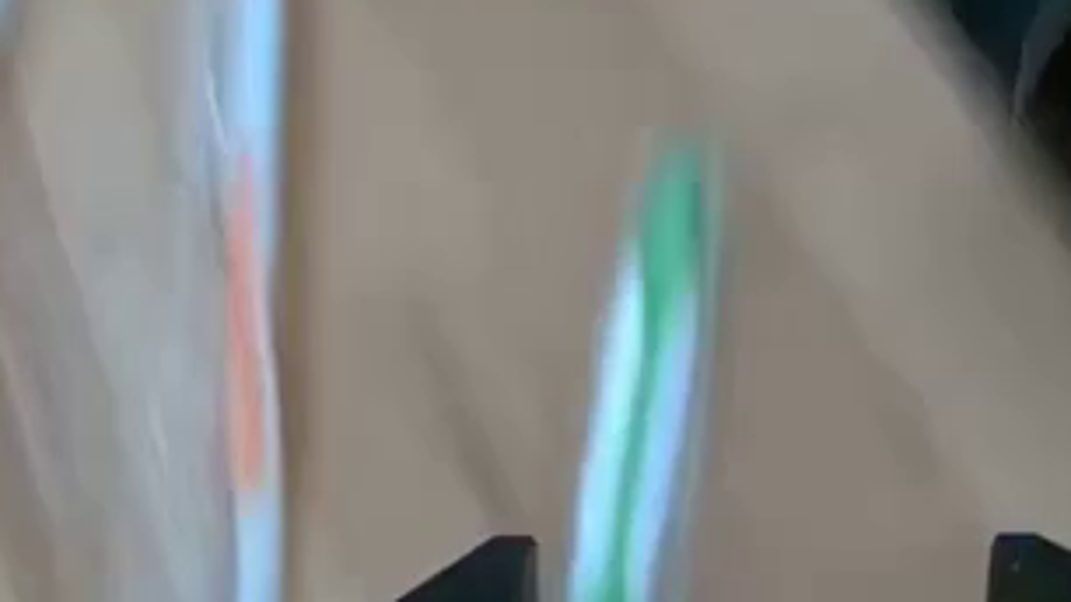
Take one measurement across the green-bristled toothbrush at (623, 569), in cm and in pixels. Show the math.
True span ≈ 1.7 cm
Edge pixels: (570, 562), (678, 578)
Span in pixels = √((678 - 570)² + (578 - 562)²) = 109 px
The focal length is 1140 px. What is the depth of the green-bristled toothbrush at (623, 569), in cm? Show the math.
Depth = focal length · true span / span in pixels = 1140 · 1.7 / 109 = 17.8 cm
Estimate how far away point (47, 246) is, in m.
0.196
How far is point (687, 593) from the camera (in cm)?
17.4
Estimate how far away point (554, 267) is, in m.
0.195
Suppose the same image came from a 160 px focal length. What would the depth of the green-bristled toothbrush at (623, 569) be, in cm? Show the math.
Depth = focal length · true span / span in pixels = 160 · 1.7 / 109 = 2.5 cm
